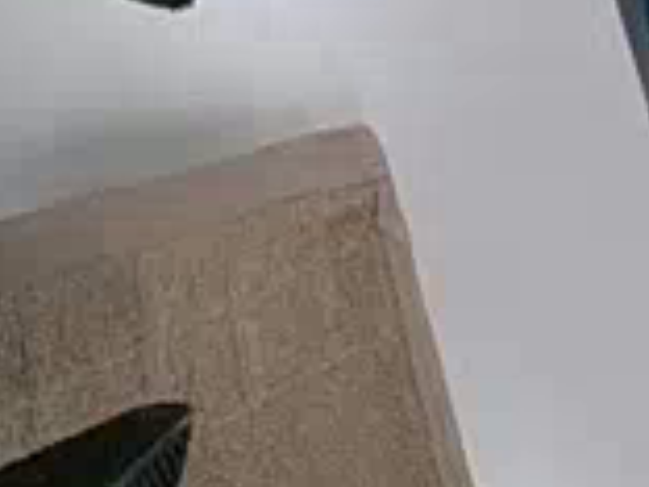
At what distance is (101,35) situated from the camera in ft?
0.93

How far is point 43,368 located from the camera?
24.6 centimetres

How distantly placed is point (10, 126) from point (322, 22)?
0.11 metres

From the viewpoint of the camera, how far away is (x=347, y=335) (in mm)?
298

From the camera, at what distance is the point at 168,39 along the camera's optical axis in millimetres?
293

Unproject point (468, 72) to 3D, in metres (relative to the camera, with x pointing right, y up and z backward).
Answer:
(0.057, 0.068, -0.352)

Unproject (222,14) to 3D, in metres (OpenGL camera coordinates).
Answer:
(-0.031, 0.074, -0.303)

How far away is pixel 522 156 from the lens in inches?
14.20

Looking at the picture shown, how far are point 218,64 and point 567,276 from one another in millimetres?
164

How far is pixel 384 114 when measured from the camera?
33.1 centimetres

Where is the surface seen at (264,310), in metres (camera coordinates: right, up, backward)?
(-0.016, -0.020, -0.282)

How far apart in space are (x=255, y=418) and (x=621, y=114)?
0.22 m

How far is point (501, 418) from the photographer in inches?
13.33

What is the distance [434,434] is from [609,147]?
0.522ft

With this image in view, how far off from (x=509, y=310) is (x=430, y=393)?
0.06m

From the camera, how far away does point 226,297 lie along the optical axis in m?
0.28

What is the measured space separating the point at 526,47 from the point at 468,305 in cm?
11.4

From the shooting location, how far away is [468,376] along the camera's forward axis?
334 millimetres
